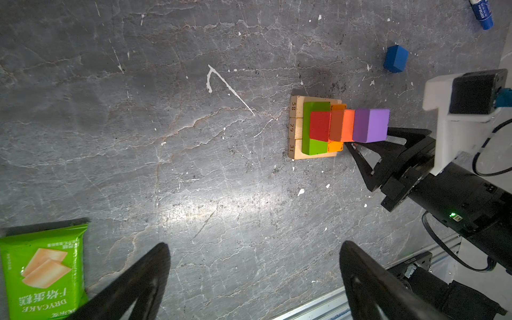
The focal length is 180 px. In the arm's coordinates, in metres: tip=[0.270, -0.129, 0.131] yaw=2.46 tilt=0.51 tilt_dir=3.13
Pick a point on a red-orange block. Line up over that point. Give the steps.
Red-orange block: at (342, 126)
Spot straight below the gripper: (210, 183)
Gap right in the picture ≈ 0.112 m
Gap up in the picture ≈ 0.061 m
Picture right, in the arm's axes = (cos(yaw), sin(yaw)) = (cos(2.46), sin(2.46)) = (-0.777, 0.630)
Picture up, in the arm's axes = (-sin(yaw), cos(yaw)) = (-0.630, -0.777)
Move = gap right * picture right + gap up * picture up = 0.112 * (-0.777, 0.630) + 0.061 * (-0.630, -0.777) = (-0.125, 0.023) m
Target = tip + move = (0.270, -0.129) + (-0.125, 0.023) = (0.145, -0.106) m
Distance to move = sqrt((-0.125)^2 + 0.023^2) = 0.127 m
Lined up to begin with (within 0.02 m)? 0.127 >= 0.02, so no
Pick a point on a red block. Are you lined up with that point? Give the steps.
Red block: at (320, 126)
Spot straight below the gripper: (210, 183)
Gap right in the picture ≈ 0.111 m
Gap up in the picture ≈ 0.060 m
Picture right, in the arm's axes = (cos(yaw), sin(yaw)) = (cos(2.46), sin(2.46)) = (-0.777, 0.630)
Picture up, in the arm's axes = (-sin(yaw), cos(yaw)) = (-0.630, -0.777)
Move = gap right * picture right + gap up * picture up = 0.111 * (-0.777, 0.630) + 0.060 * (-0.630, -0.777) = (-0.124, 0.023) m
Target = tip + move = (0.270, -0.129) + (-0.124, 0.023) = (0.146, -0.106) m
Distance to move = sqrt((-0.124)^2 + 0.023^2) = 0.126 m
Lined up (within 0.02 m)? 0.126 >= 0.02, so no
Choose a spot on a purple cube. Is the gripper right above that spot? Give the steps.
Purple cube: at (371, 124)
Spot straight below the gripper: (210, 183)
Gap right in the picture ≈ 0.130 m
Gap up in the picture ≈ 0.063 m
Picture right, in the arm's axes = (cos(yaw), sin(yaw)) = (cos(2.46), sin(2.46)) = (-0.777, 0.630)
Picture up, in the arm's axes = (-sin(yaw), cos(yaw)) = (-0.630, -0.777)
Move = gap right * picture right + gap up * picture up = 0.130 * (-0.777, 0.630) + 0.063 * (-0.630, -0.777) = (-0.141, 0.033) m
Target = tip + move = (0.270, -0.129) + (-0.141, 0.033) = (0.129, -0.096) m
Distance to move = sqrt((-0.141)^2 + 0.033^2) = 0.145 m
Lined up (within 0.02 m)? 0.145 >= 0.02, so no
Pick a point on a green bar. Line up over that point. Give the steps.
Green bar: at (315, 147)
Spot straight below the gripper: (210, 183)
Gap right in the picture ≈ 0.123 m
Gap up in the picture ≈ 0.036 m
Picture right, in the arm's axes = (cos(yaw), sin(yaw)) = (cos(2.46), sin(2.46)) = (-0.777, 0.630)
Picture up, in the arm's axes = (-sin(yaw), cos(yaw)) = (-0.630, -0.777)
Move = gap right * picture right + gap up * picture up = 0.123 * (-0.777, 0.630) + 0.036 * (-0.630, -0.777) = (-0.118, 0.050) m
Target = tip + move = (0.270, -0.129) + (-0.118, 0.050) = (0.152, -0.079) m
Distance to move = sqrt((-0.118)^2 + 0.050^2) = 0.128 m
Lined up to begin with (within 0.02 m)? 0.128 >= 0.02, so no
